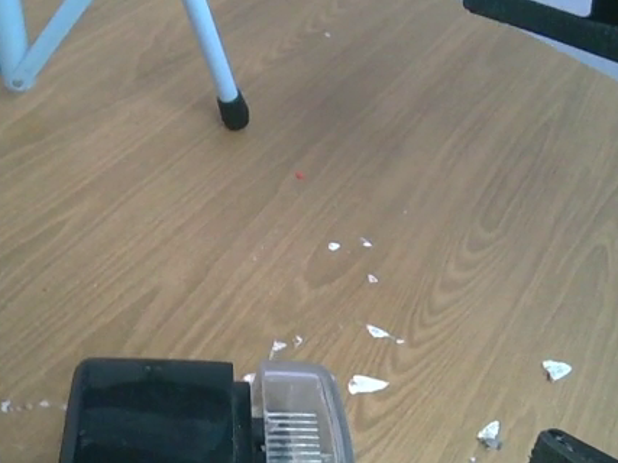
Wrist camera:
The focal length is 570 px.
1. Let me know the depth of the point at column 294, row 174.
roughly 388 mm
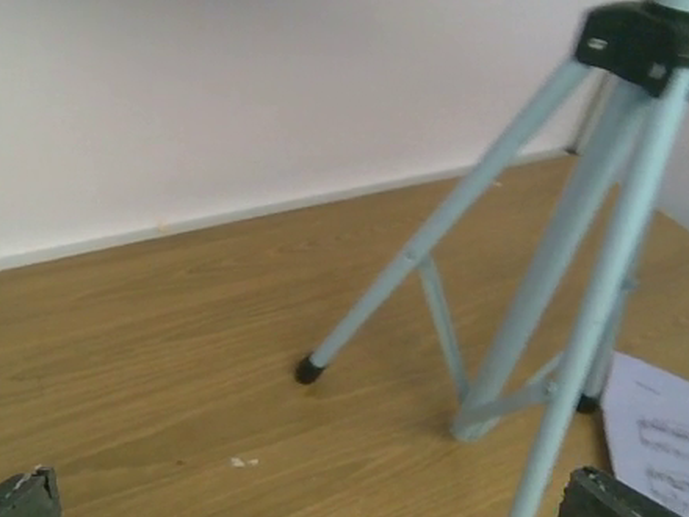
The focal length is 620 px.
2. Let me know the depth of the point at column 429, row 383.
roughly 504 mm
